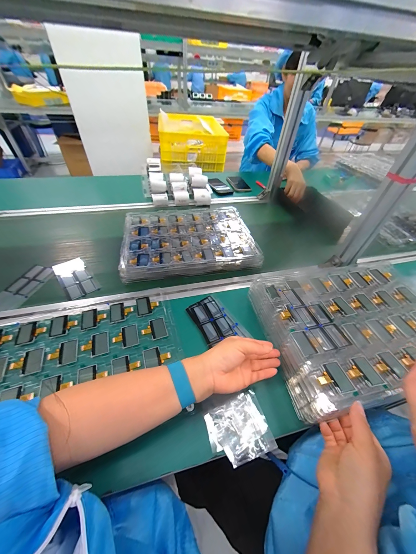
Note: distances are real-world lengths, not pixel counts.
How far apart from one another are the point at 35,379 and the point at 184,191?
0.695m

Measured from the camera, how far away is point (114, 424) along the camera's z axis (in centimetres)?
24.1

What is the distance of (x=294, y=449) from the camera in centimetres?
38.5

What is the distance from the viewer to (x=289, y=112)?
0.669 metres

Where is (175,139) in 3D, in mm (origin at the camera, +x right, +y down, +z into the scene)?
(-209, -880, 1328)

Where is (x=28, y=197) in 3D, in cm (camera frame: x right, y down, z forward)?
(-86.6, -38.2, 99.6)

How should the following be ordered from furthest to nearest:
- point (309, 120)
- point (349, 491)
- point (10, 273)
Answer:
point (309, 120) → point (10, 273) → point (349, 491)

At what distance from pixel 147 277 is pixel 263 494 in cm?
52.5

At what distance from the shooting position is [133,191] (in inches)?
41.61

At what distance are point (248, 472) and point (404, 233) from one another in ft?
2.897

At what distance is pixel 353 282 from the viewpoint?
1.570ft

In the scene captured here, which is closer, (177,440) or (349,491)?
(349,491)

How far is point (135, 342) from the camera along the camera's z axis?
0.406m

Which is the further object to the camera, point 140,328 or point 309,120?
point 309,120

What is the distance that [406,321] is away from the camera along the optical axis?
41.4 centimetres

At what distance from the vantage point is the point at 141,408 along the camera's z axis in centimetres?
25.3

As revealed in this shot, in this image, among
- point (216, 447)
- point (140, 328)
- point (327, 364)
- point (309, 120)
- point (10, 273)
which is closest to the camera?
point (216, 447)

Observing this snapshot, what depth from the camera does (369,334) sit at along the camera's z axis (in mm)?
387

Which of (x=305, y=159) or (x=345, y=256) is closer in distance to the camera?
(x=345, y=256)

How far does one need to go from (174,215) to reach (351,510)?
68.4cm

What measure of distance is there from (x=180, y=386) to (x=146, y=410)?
4.8cm

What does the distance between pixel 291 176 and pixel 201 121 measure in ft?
4.070

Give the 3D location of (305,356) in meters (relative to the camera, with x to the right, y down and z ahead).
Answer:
(0.161, 0.132, 0.342)
